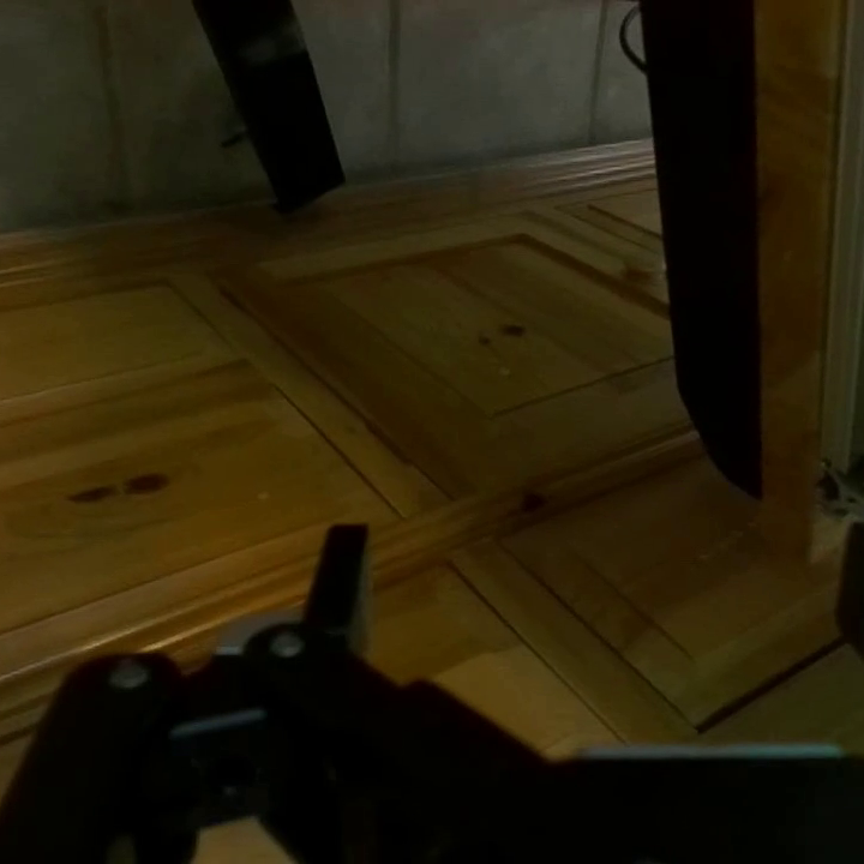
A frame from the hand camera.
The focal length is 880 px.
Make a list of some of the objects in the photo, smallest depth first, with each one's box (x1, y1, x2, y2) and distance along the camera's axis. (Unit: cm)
1. wooden board: [755, 0, 845, 562], 29.3 cm
2. wooden board: [503, 461, 835, 724], 48.4 cm
3. wooden board: [224, 220, 688, 496], 69.8 cm

